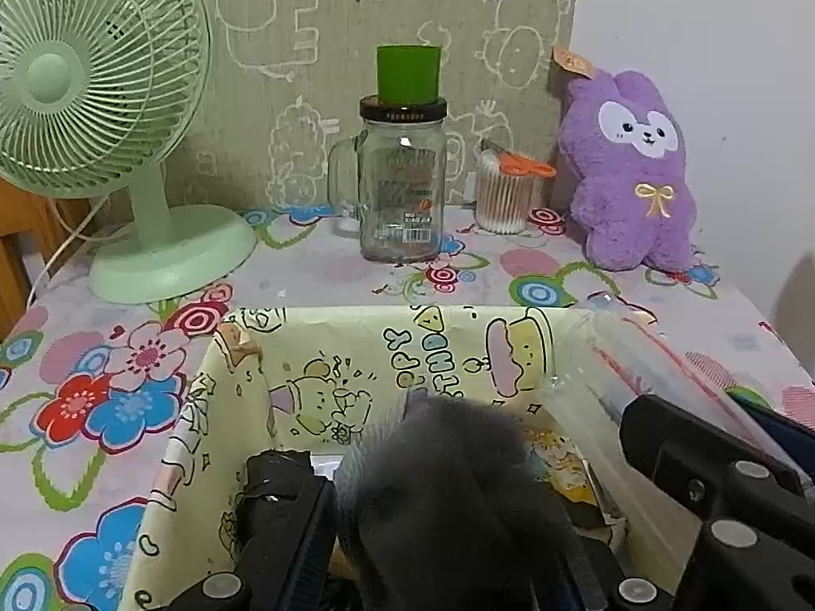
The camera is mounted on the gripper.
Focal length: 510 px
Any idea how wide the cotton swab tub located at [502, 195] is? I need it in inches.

Approx. 2.5 inches.

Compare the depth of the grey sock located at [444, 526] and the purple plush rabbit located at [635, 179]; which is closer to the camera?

The grey sock.

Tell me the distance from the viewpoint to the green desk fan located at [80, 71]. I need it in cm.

Approx. 23.1 centimetres.

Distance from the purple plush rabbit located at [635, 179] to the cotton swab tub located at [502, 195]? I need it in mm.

Approx. 131 millimetres.

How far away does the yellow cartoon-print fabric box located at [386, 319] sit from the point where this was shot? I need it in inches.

Approx. 8.4 inches.

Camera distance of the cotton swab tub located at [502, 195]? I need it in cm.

Approx. 47.8 centimetres.

